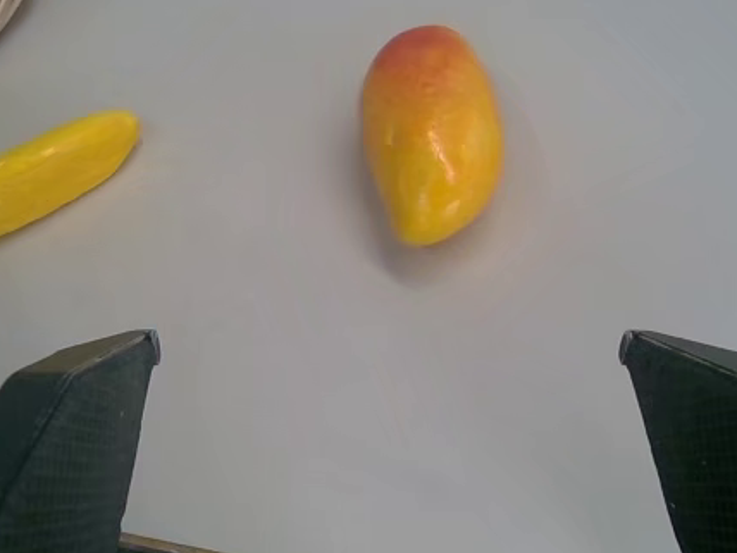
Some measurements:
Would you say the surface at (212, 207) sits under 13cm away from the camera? No
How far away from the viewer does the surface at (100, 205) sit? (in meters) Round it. Approximately 0.30m
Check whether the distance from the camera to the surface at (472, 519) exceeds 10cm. Yes
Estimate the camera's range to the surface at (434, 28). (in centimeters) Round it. Approximately 30cm
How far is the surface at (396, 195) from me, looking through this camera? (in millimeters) Approximately 253mm
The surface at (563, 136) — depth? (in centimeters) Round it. Approximately 31cm
